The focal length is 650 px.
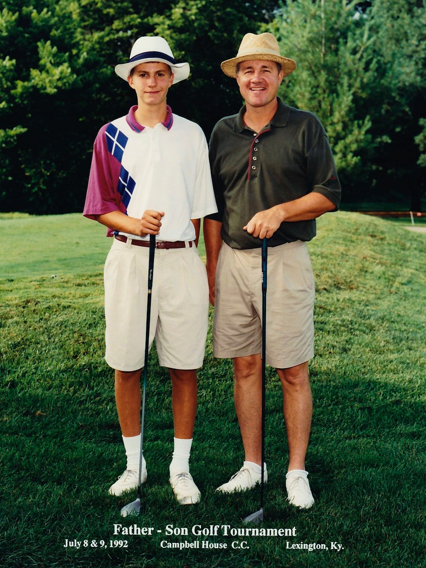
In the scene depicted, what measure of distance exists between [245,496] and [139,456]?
1.93 feet

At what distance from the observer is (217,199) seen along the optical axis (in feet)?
11.1

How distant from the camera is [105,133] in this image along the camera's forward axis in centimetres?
311

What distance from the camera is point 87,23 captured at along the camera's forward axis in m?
24.0

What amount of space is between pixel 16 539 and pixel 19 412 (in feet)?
5.81

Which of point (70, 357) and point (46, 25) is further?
point (46, 25)

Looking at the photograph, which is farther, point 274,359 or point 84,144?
point 84,144

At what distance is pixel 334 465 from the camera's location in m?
3.73

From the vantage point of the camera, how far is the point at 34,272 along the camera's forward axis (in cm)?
820

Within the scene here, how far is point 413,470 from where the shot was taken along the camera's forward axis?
12.2ft

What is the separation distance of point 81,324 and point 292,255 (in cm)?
335

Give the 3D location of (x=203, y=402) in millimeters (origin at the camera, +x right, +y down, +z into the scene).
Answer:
(-68, 899, 4910)

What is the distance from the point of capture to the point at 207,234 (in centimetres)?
346

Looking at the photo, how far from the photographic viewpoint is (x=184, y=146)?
3.13m

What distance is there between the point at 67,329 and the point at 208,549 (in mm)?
3553

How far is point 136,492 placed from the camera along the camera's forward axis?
10.5 feet

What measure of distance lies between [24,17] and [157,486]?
791 inches

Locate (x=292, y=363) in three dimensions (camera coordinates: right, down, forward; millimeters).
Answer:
(399, 399, 3270)

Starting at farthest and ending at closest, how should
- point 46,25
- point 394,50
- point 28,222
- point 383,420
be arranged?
1. point 394,50
2. point 46,25
3. point 28,222
4. point 383,420

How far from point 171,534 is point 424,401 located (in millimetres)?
2943

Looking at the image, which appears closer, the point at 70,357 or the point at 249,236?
the point at 249,236

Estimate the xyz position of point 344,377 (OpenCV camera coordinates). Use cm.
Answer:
(113, 81, 559)

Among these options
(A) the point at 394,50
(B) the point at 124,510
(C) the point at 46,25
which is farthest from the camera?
(A) the point at 394,50
